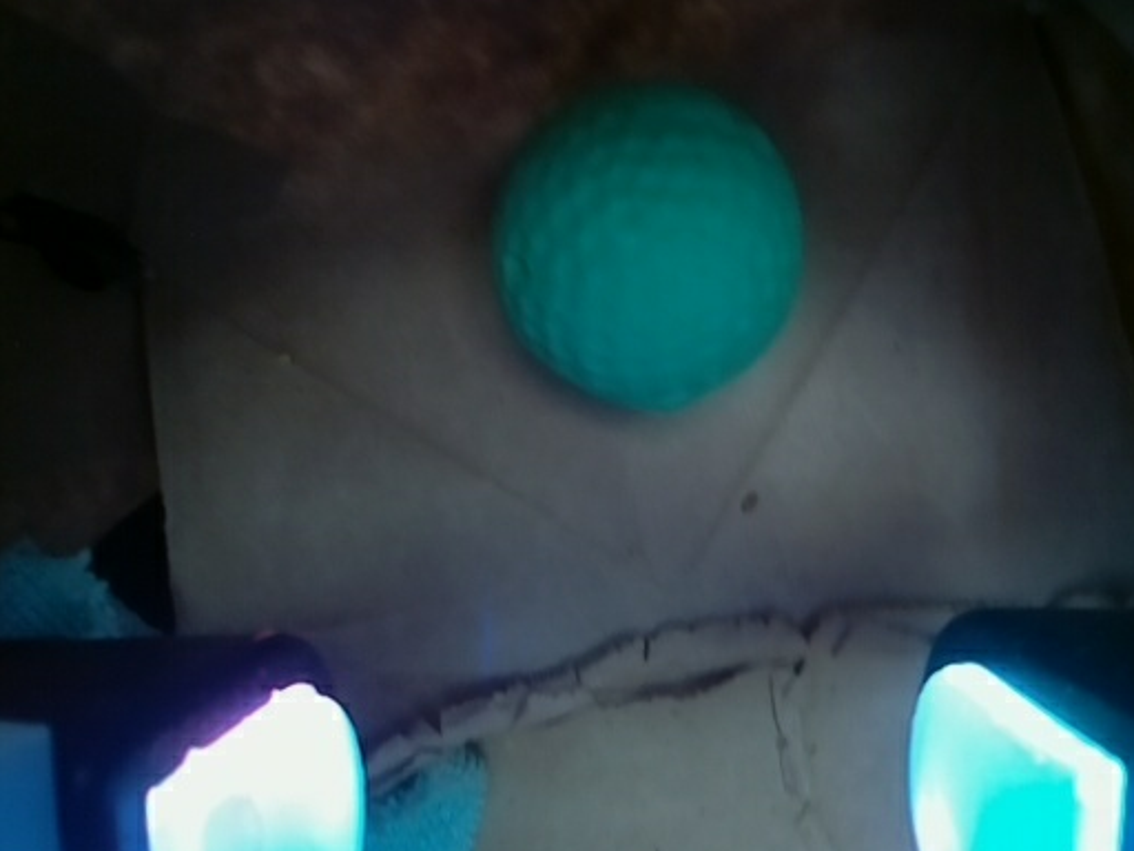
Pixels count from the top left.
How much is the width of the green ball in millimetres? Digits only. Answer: 41
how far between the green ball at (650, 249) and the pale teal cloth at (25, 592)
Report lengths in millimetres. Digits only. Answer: 94
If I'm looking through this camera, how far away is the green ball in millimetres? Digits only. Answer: 88
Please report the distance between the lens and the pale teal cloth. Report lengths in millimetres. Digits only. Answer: 93
